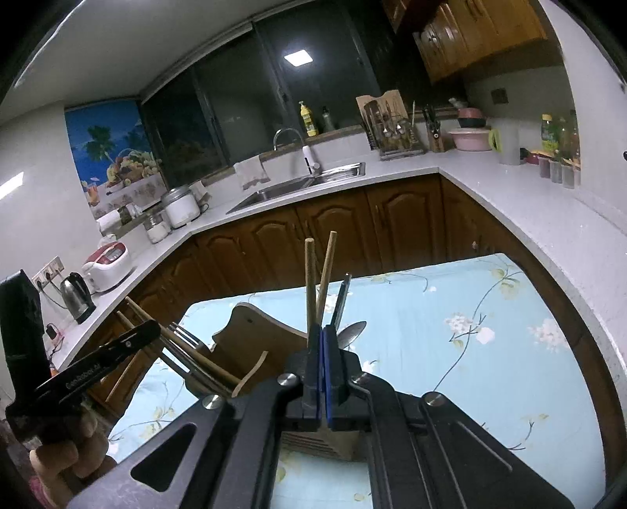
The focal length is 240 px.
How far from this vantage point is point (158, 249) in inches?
50.81

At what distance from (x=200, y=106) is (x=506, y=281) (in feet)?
7.56

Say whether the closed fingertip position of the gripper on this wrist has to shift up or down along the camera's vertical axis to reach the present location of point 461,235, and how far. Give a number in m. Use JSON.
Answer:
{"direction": "up", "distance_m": 0.171}

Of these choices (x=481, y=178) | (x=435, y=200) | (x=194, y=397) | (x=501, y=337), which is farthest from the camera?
(x=435, y=200)

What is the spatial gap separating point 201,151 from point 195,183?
0.33 metres

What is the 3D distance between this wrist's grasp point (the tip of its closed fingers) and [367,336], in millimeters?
248

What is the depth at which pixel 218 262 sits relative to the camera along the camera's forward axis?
143.8 centimetres

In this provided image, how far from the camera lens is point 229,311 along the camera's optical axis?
53.2cm

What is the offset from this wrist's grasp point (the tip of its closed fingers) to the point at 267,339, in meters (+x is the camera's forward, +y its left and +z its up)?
(0.074, 0.046, -0.026)

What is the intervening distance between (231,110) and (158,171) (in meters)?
0.93

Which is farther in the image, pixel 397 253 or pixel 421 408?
pixel 397 253

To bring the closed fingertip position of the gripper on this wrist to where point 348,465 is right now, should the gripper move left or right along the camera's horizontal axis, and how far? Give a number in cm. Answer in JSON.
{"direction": "right", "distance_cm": 3.1}

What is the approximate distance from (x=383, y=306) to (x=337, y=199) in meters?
0.80

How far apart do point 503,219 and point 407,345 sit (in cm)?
39.0

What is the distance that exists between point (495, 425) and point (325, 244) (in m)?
1.13

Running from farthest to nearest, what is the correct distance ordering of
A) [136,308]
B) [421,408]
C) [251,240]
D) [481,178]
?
1. [251,240]
2. [481,178]
3. [136,308]
4. [421,408]

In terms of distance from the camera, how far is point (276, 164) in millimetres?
1590

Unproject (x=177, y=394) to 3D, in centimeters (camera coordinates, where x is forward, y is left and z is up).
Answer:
(34.6, 26.2, -23.3)

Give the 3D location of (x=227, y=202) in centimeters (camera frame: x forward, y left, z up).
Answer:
(179.3, 73.4, 53.5)

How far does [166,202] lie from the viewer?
4.961 ft

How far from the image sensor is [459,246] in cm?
90.1

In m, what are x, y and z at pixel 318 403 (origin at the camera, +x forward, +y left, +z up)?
(0.072, 0.000, -0.045)

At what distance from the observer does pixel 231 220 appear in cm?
125.1

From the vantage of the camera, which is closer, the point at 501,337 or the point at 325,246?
the point at 501,337

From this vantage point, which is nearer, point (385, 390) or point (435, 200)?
point (385, 390)

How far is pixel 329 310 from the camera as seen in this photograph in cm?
42.8

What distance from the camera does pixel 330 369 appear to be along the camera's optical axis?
0.279 feet
